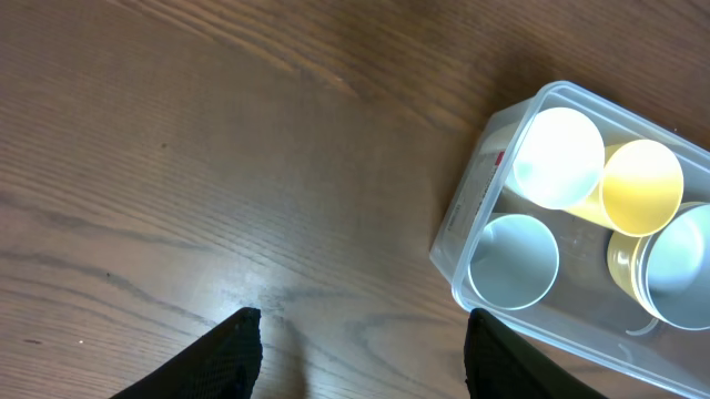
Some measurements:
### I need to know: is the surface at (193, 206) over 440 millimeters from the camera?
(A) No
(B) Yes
A

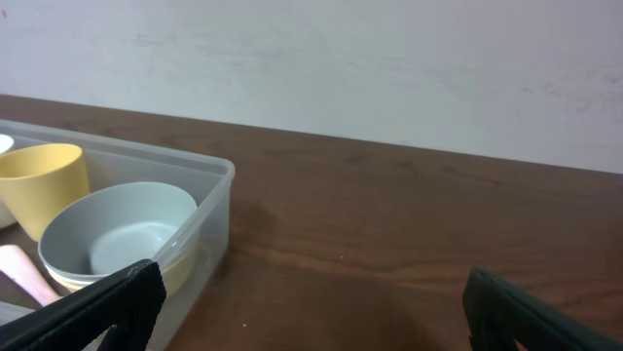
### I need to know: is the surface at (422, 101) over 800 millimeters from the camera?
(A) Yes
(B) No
B

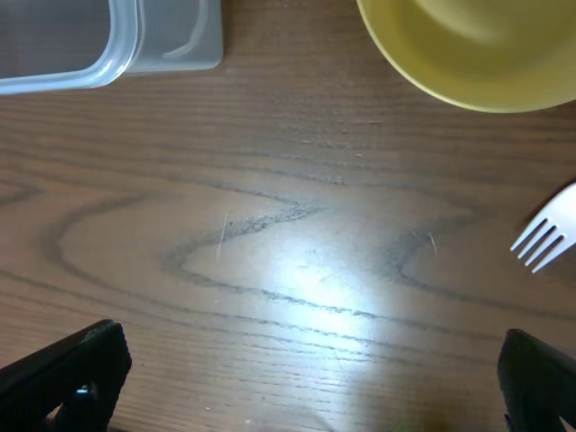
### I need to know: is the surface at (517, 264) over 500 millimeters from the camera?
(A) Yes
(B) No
B

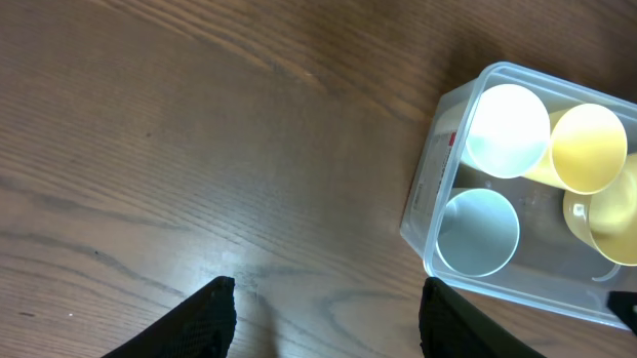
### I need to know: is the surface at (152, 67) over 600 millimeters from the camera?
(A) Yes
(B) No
B

